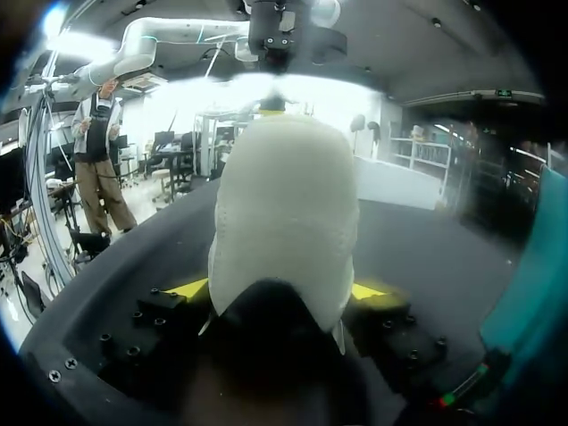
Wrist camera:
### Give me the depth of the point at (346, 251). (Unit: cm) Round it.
approx. 7cm

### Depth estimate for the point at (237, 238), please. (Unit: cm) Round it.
approx. 7cm

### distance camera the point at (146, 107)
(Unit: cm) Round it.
approx. 349cm

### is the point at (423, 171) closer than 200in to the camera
yes

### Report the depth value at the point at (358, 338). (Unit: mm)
approx. 68mm

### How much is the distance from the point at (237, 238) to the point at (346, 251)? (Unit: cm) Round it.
approx. 4cm

